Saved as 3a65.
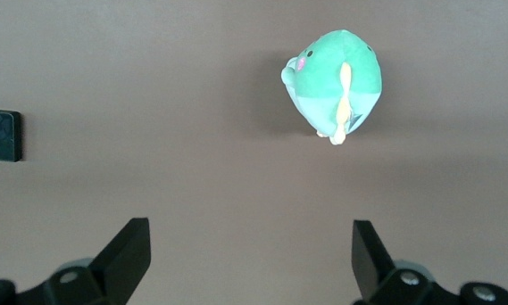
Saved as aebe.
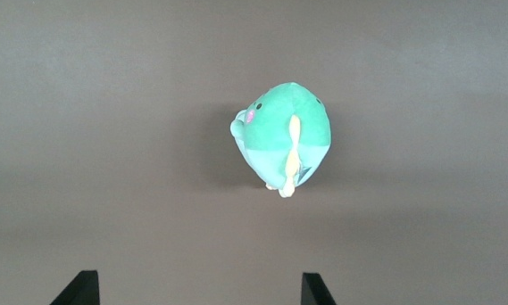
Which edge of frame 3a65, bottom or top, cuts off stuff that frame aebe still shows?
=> top
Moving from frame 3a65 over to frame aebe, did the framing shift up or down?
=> up
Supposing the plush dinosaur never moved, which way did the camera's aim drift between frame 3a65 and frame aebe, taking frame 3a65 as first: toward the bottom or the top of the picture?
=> the top
